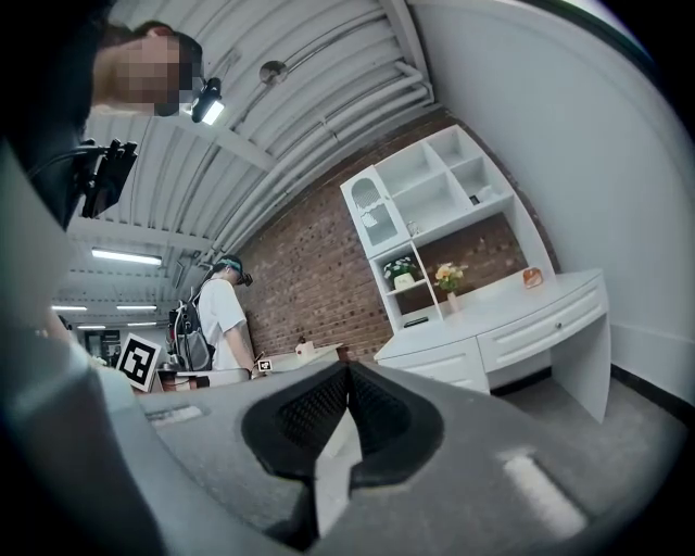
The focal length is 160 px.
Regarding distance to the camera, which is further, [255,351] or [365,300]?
[255,351]

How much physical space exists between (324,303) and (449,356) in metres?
1.238

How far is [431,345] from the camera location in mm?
538

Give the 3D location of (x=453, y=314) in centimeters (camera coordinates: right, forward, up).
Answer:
(61.0, 84.6, -21.3)

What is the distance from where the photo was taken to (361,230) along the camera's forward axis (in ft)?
3.556

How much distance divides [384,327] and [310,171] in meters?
1.783

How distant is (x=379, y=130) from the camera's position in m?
1.377

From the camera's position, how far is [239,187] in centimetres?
180.6

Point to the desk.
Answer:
(512,316)

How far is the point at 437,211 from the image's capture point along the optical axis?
1.077 m

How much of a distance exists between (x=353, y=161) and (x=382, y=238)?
3.775 feet

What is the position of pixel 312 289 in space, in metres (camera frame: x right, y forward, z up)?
(-0.373, 1.660, -0.120)

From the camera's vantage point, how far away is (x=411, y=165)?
1.099m

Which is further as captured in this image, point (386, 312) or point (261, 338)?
point (261, 338)

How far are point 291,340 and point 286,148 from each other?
2.266 m

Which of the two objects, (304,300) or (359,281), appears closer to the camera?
(359,281)

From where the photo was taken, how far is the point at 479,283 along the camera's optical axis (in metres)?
0.974

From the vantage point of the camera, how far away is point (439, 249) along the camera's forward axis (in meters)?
1.120
